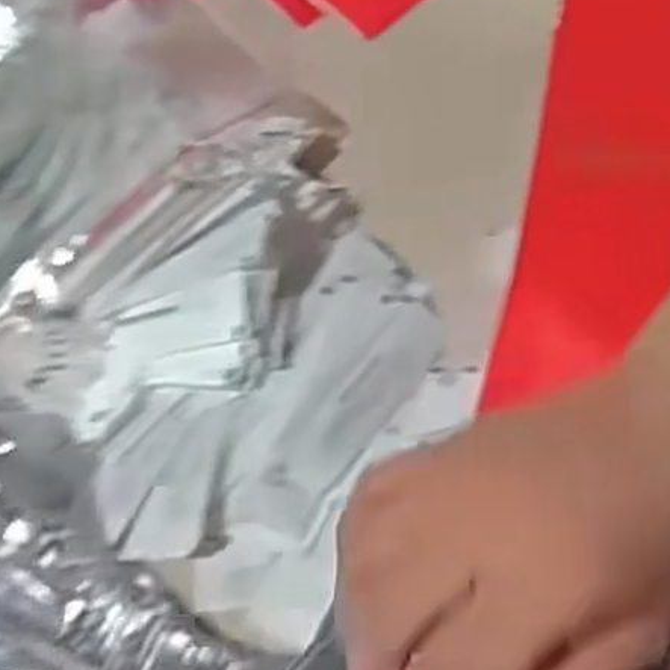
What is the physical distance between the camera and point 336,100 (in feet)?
2.02

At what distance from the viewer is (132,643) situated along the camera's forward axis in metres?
0.43

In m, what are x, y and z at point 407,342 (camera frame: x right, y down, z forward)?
(0.033, 0.003, 0.493)

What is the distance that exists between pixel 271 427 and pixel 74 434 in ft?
0.28

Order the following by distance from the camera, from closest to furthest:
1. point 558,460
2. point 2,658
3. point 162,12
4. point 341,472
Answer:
1. point 558,460
2. point 2,658
3. point 341,472
4. point 162,12

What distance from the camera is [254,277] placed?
482 mm

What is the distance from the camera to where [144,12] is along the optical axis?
1.919 ft

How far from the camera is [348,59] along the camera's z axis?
0.61 metres

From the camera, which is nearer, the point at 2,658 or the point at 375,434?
the point at 2,658

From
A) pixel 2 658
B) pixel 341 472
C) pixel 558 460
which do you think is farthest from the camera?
pixel 341 472

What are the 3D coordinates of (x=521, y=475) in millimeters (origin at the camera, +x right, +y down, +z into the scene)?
(51, 38, 303)

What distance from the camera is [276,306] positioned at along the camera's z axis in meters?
0.49

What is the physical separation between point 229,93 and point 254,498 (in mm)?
215

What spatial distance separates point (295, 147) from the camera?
546mm

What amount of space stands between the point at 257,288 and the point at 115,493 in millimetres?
104

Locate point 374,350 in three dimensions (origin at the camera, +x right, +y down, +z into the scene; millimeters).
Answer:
(18, 6, 487)

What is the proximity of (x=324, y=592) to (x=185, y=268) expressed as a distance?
5.91 inches

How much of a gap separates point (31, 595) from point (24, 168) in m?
0.19

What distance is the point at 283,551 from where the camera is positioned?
1.510 feet

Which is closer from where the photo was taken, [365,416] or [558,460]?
[558,460]

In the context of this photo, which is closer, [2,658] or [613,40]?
[2,658]

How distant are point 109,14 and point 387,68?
0.15 m

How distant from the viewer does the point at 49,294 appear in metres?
0.50
